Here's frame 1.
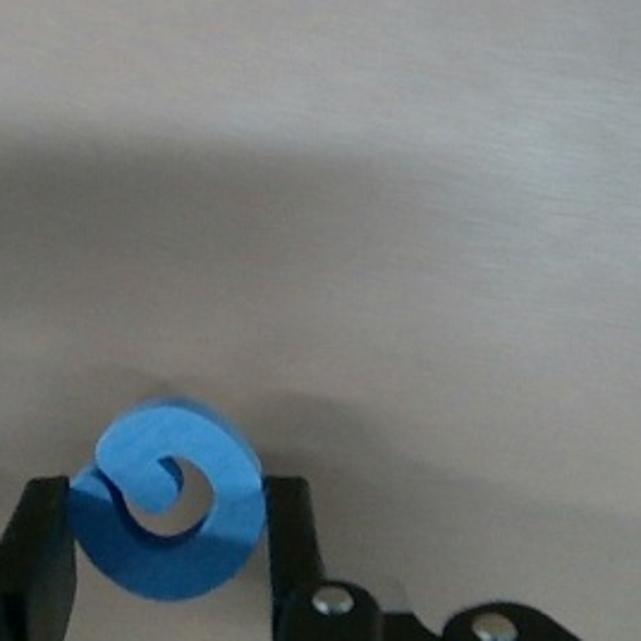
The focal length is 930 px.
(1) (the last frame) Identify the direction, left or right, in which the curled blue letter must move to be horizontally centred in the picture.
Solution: right
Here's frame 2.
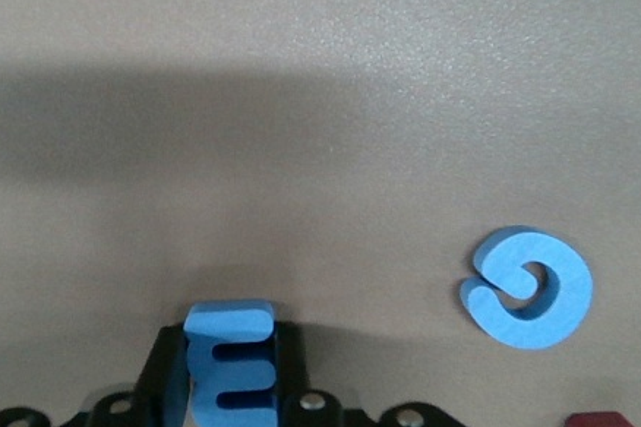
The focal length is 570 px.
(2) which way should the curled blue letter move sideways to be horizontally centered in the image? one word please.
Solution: left
